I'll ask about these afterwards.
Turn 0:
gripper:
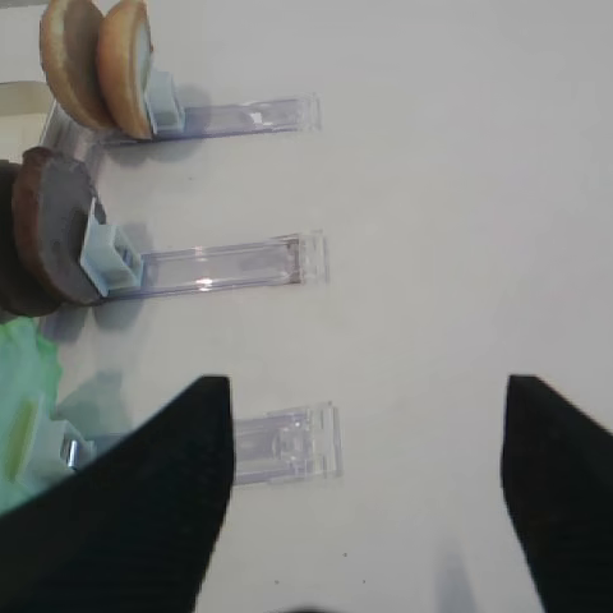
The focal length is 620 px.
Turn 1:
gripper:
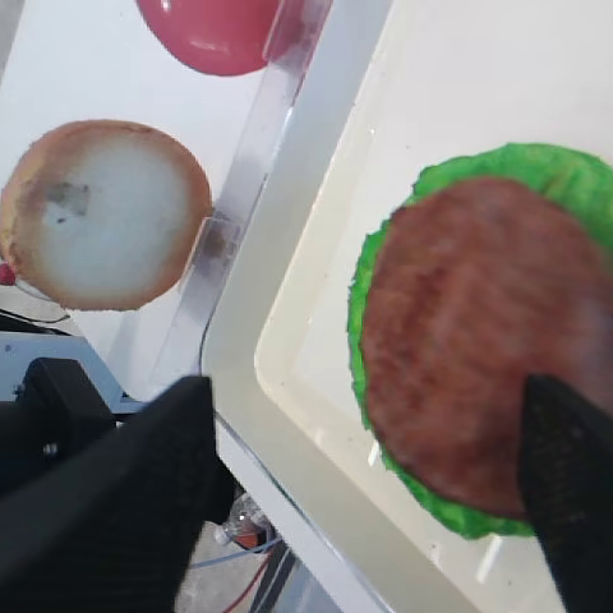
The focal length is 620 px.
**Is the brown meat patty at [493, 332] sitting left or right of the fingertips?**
Right, judging by the image.

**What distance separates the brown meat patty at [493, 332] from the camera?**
It's roughly 151 millimetres from the lens.

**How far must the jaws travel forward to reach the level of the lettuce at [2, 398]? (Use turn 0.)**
Estimated 139 millimetres.

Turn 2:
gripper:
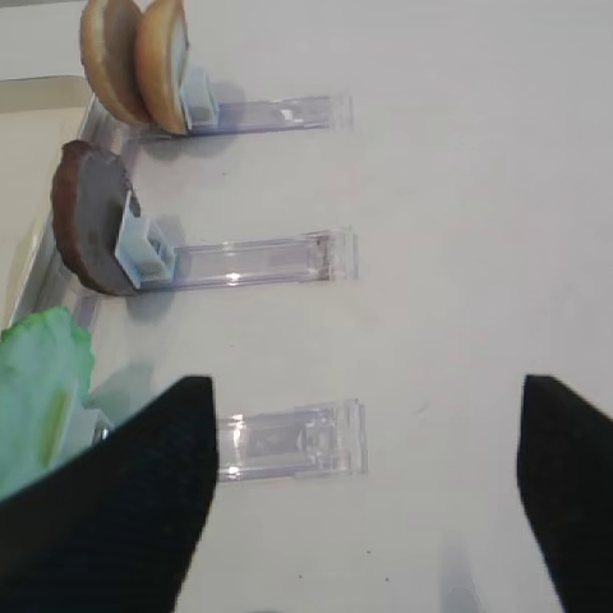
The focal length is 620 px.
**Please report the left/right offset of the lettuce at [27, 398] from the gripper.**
151 millimetres to the left to line up with the lettuce at [27, 398].

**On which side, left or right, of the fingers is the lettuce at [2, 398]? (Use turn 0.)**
My answer: left.

